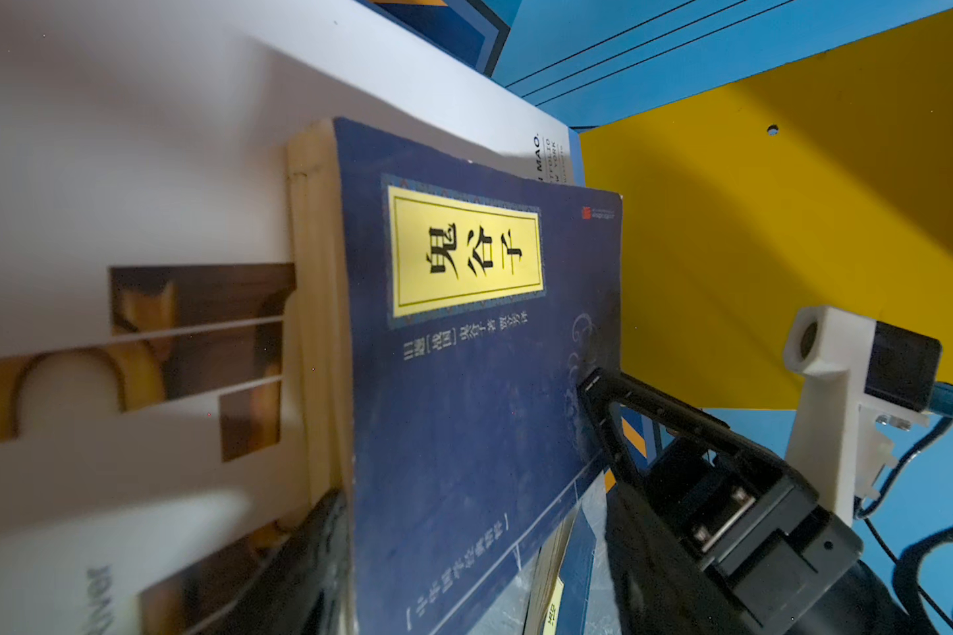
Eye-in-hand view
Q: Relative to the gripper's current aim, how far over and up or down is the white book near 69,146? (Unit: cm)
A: left by 7 centimetres, then up by 7 centimetres
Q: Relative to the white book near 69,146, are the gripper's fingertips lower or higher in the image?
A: lower
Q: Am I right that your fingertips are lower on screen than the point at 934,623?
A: no
